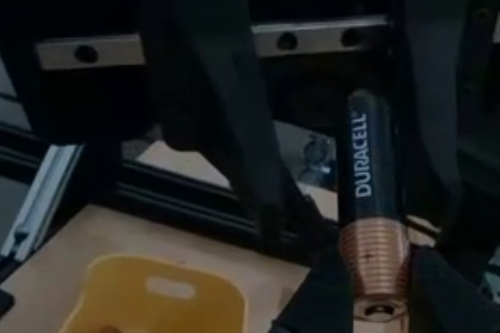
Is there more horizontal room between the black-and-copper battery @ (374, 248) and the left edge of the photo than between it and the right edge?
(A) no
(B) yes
B

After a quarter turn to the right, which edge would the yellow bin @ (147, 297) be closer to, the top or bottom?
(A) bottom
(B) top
B

